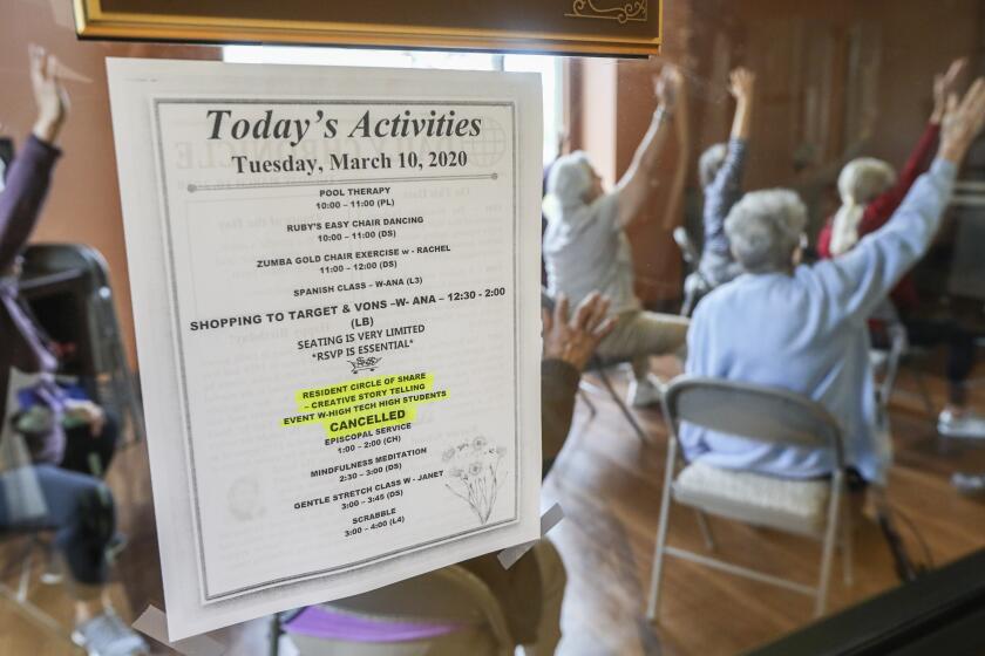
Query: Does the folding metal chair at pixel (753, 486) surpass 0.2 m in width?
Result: Yes
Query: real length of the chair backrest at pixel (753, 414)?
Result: Approx. 0.45 m
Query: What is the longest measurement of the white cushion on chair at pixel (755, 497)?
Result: Approx. 0.40 m
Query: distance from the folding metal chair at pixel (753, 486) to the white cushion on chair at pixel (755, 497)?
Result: Approx. 0.03 m
